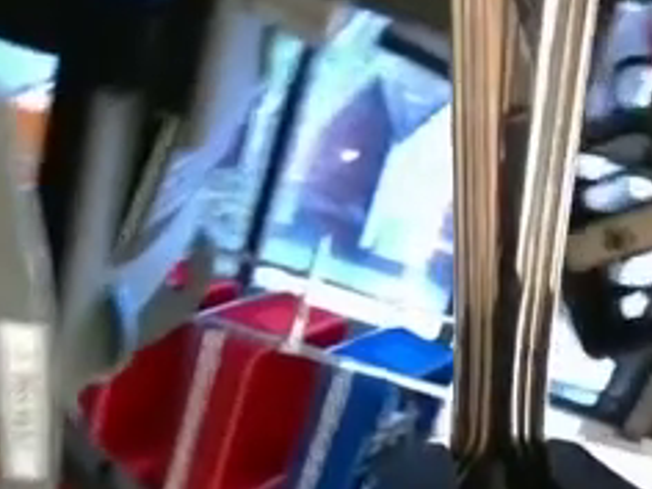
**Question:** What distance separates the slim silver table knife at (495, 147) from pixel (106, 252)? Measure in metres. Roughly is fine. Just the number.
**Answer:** 0.84

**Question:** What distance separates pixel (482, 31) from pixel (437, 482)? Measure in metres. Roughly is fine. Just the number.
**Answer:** 0.06

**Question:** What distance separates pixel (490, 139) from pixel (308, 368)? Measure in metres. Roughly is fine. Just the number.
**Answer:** 2.14

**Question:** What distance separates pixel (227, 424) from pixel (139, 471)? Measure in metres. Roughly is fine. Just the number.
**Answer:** 0.32

